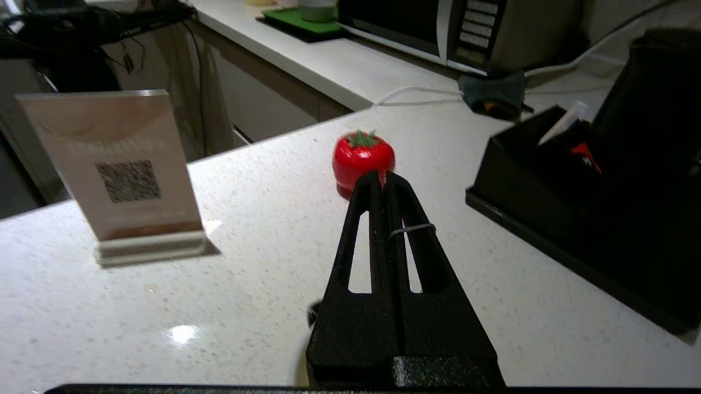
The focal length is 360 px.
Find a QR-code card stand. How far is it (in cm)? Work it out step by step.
Position in the image: (108, 134)
Edge pixels: (66, 186), (184, 155)
Apparent size = sqrt((184 - 66)**2 + (186 - 155)**2) = 122 px
Physical size ~ 10.3 cm
Depth = focal length * physical size / apparent size = 360 * 10.3 / 122 = 30.4 cm
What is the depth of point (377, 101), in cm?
66.2
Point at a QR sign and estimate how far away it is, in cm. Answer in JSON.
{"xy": [127, 177], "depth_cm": 31.4}
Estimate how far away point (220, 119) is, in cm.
143.2
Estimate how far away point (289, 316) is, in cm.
30.9
